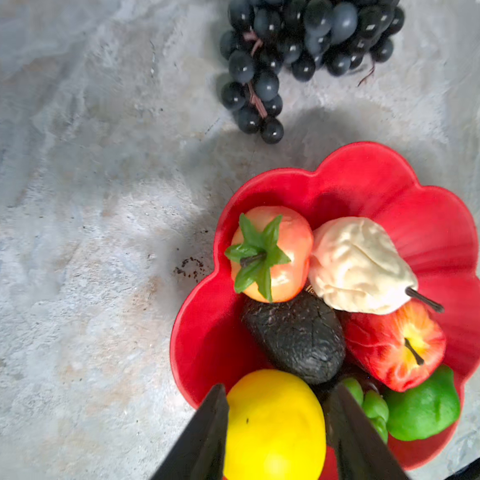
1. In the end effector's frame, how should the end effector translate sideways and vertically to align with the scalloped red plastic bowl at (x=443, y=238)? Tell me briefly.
It's 14.0 centimeters right and 2.4 centimeters down.
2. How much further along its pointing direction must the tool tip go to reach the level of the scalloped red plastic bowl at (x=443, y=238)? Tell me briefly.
It's 15.0 centimeters.
